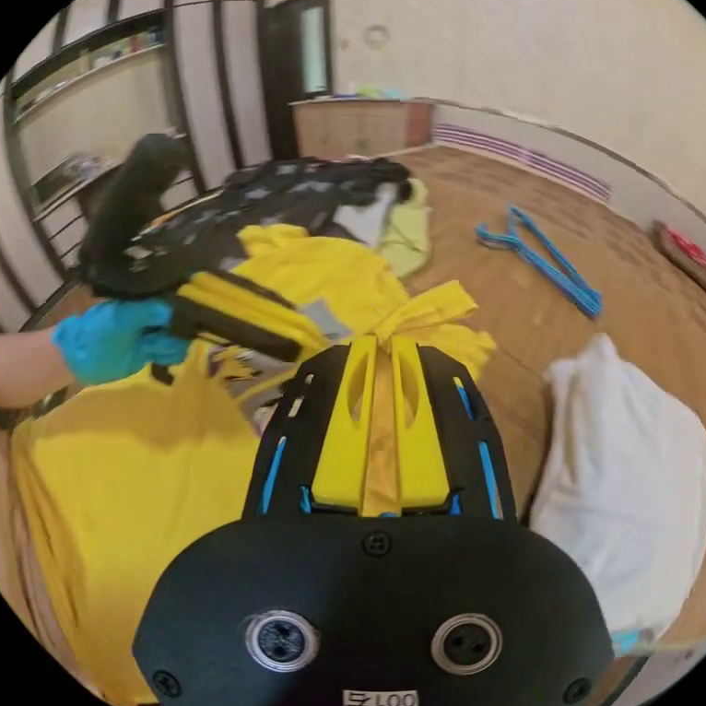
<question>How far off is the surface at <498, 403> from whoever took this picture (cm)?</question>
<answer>Looks like 31.0cm.</answer>
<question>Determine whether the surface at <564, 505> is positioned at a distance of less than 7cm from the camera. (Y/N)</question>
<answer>N</answer>
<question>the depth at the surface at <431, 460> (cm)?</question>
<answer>I'd say 6.6cm.</answer>
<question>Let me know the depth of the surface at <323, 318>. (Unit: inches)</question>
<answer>About 14.2in.</answer>
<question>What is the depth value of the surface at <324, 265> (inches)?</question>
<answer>Around 16.5in.</answer>
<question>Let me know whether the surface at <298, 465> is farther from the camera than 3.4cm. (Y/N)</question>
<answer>Y</answer>
